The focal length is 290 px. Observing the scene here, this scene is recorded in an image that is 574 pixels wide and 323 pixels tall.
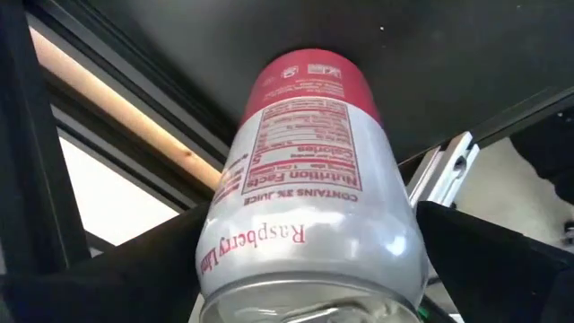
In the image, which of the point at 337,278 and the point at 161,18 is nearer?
the point at 337,278

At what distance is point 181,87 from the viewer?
0.538 feet

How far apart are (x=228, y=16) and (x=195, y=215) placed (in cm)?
9.9

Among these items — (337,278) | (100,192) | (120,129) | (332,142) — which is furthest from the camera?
(100,192)

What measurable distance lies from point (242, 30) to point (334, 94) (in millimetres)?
70

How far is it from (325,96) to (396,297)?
6.4 centimetres

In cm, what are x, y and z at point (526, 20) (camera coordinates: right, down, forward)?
(10.5, -6.4, 12.7)

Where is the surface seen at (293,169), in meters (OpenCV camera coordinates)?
(0.001, 0.001, 0.076)

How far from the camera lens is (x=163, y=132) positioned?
174 mm

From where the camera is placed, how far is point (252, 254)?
65mm

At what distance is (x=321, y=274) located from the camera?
0.201 feet

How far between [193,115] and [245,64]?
1.67 inches

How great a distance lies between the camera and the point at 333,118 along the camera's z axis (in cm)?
9.1

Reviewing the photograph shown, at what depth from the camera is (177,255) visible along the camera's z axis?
7.8 centimetres

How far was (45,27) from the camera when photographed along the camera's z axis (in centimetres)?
13.5

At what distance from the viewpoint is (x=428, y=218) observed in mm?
98

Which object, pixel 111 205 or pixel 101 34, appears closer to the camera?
pixel 101 34

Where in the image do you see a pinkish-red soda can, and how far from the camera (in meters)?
(305, 161), 0.077 meters
